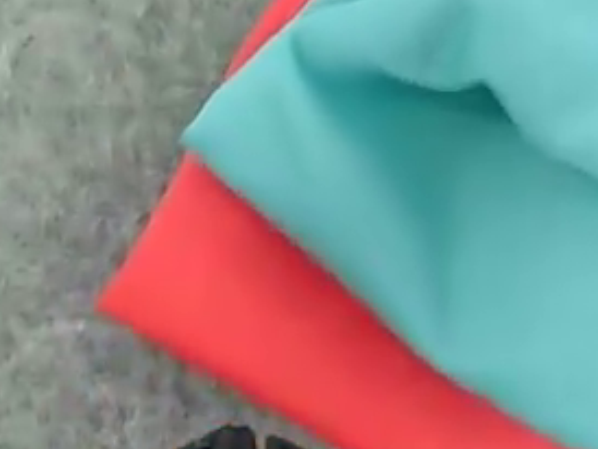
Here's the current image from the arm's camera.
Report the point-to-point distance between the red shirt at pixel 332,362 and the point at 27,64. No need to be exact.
approximately 111mm

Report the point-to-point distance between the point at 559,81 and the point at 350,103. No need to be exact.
approximately 44mm

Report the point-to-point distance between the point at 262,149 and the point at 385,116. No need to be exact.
approximately 28mm

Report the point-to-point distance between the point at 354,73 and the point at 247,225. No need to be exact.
approximately 43mm

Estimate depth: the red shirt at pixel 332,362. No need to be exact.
approximately 227mm

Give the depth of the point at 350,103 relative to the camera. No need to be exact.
approximately 214mm

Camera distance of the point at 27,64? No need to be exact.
approximately 259mm

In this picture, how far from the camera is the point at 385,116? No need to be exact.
approximately 217mm

